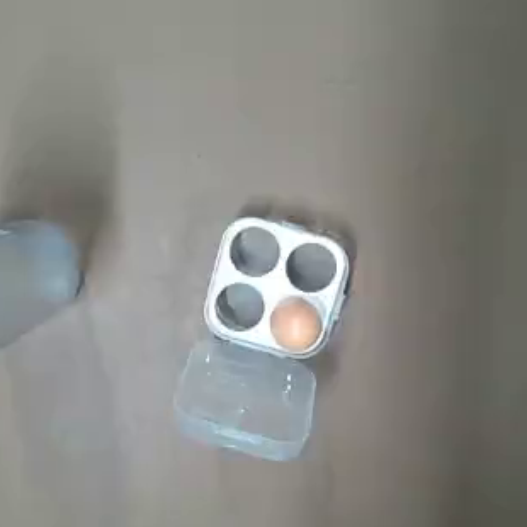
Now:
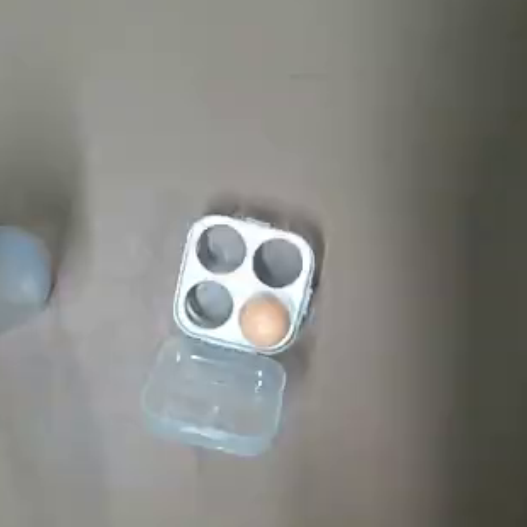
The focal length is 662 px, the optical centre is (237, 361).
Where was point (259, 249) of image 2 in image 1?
[292, 252]
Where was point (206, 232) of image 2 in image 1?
[240, 234]
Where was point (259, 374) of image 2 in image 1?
[288, 378]
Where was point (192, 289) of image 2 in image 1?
[224, 291]
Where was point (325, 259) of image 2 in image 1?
[357, 264]
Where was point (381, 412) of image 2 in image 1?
[407, 419]
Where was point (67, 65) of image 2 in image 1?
[105, 63]
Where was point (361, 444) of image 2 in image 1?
[385, 451]
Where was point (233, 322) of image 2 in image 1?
[264, 325]
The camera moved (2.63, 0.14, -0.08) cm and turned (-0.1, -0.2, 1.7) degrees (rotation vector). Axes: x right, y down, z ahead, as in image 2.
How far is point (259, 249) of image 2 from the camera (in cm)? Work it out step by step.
Match in image 1: (292, 252)
Lens distortion: small
Without the rotation = (292, 252) rotated by (0.1, 0.2, -1.7) degrees = (291, 249)
Shift in x = 291 − 259 = 32 px
Pixels from centre = 291 − 237 = 54 px
Depth = (focal length × move right − pixels from centre × move ahead) ÷ shift = (662 × 2.63 − 54 × (-0.08)) ÷ 32 = (1741.06 − (-4.32)) ÷ 32 = 1745.38 ÷ 32 = 54.5 cm
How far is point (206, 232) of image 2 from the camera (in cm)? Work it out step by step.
Match in image 1: (240, 234)
Lens distortion: small
Without the rotation = (240, 234) rotated by (0.1, 0.2, -1.7) degrees = (239, 233)
Shift in x = 239 − 206 = 33 px
Pixels from centre = 239 − 237 = 2 px
Depth = (focal length × move right − pixels from centre × move ahead) ÷ shift = (662 × 2.63 − 2 × (-0.08)) ÷ 33 = (1741.06 − (-0.16)) ÷ 33 = 1741.22 ÷ 33 = 52.8 cm
